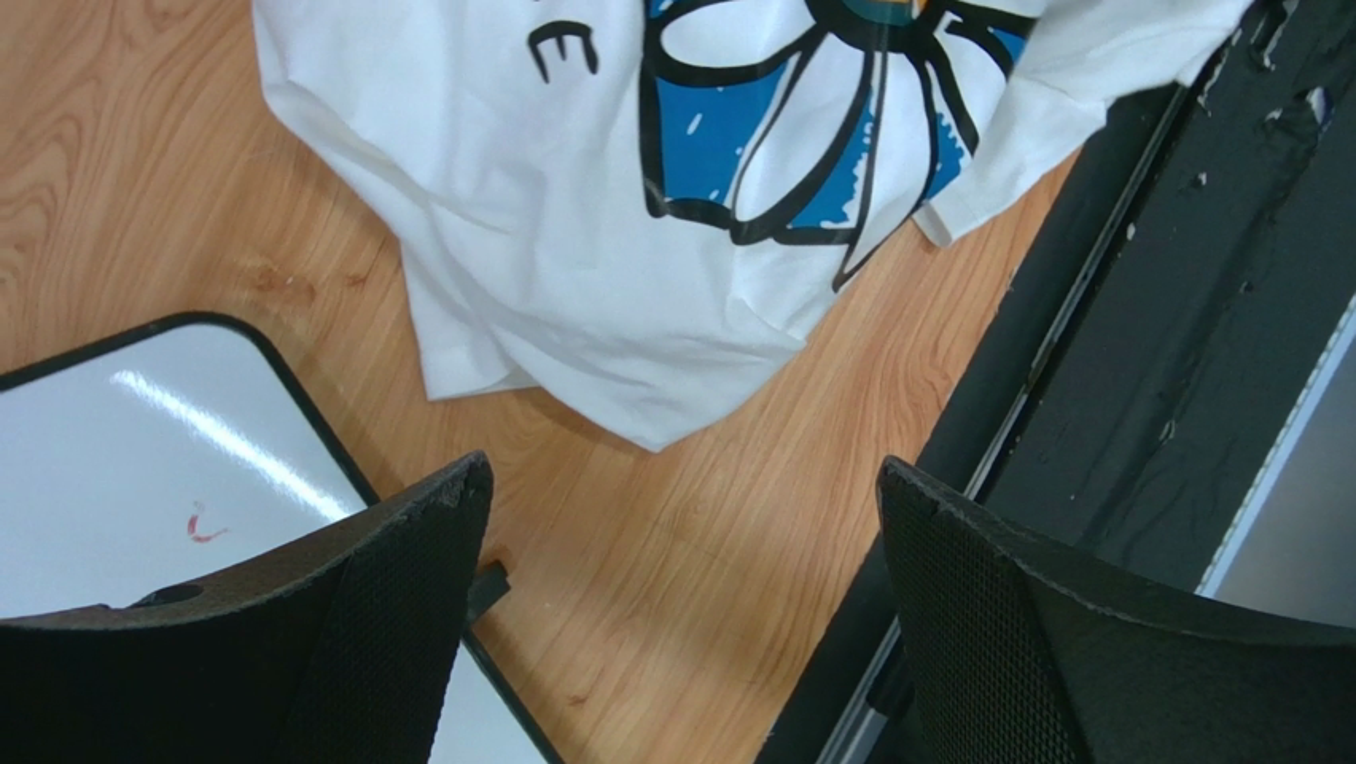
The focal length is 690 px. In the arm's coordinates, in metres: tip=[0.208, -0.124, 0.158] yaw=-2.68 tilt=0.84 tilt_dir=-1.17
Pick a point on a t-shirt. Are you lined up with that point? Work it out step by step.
T-shirt: at (642, 166)
Spot straight below the gripper: (664, 422)
Offset right in the image ≈ -0.010 m
Offset up in the image ≈ 0.091 m
Image right, in the arm's axes = (cos(yaw), sin(yaw)) = (cos(-2.68), sin(-2.68)) = (-0.895, -0.445)
Image up, in the arm's axes = (-sin(yaw), cos(yaw)) = (0.445, -0.895)
Move = offset right * image right + offset up * image up = -0.010 * (-0.895, -0.445) + 0.091 * (0.445, -0.895) = (0.049, -0.077) m
Goal = tip + move = (0.208, -0.124) + (0.049, -0.077) = (0.257, -0.201) m
Distance to move = sqrt(0.049^2 + (-0.077)^2) = 0.091 m
Lined up (within 0.02 m)? 0.091 >= 0.02, so no
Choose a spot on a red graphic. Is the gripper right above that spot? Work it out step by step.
Red graphic: at (199, 537)
Spot straight below the gripper: (664, 422)
Offset right in the image ≈ -0.162 m
Offset up in the image ≈ -0.039 m
Image right, in the arm's axes = (cos(yaw), sin(yaw)) = (cos(-2.68), sin(-2.68)) = (-0.895, -0.445)
Image up, in the arm's axes = (-sin(yaw), cos(yaw)) = (0.445, -0.895)
Move = offset right * image right + offset up * image up = -0.162 * (-0.895, -0.445) + (-0.039) * (0.445, -0.895) = (0.128, 0.107) m
Goal = tip + move = (0.208, -0.124) + (0.128, 0.107) = (0.336, -0.017) m
Distance to move = sqrt(0.128^2 + 0.107^2) = 0.167 m
Lined up (within 0.02 m)? 0.167 >= 0.02, so no
